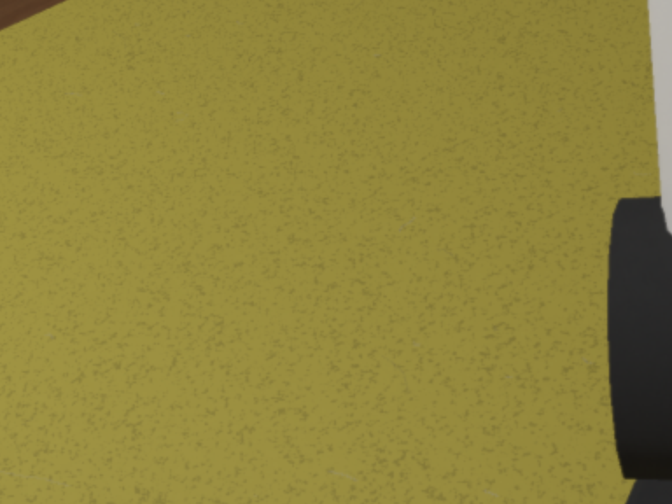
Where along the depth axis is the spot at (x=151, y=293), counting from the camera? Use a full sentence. The distance from the camera to the spot at (x=151, y=293) comes out to 63.9 centimetres.
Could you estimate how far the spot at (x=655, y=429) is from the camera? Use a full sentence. Seen from the camera, the spot at (x=655, y=429) lies at a depth of 35.3 centimetres.
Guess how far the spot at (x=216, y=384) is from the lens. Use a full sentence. The distance from the camera to the spot at (x=216, y=384) is 58.2 centimetres.
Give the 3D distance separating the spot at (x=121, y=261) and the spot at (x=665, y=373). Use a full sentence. A straight line from the spot at (x=121, y=261) to the spot at (x=665, y=373) would be 36.9 centimetres long.
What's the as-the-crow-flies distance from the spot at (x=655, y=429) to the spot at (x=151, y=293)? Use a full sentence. The 3D distance between the spot at (x=655, y=429) and the spot at (x=151, y=293) comes to 33.3 centimetres.
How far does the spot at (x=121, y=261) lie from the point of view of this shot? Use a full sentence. The spot at (x=121, y=261) appears at a camera distance of 66.3 centimetres.
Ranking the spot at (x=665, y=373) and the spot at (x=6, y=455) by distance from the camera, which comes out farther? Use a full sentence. Of the spot at (x=665, y=373) and the spot at (x=6, y=455), the one with the larger depth is the spot at (x=6, y=455).
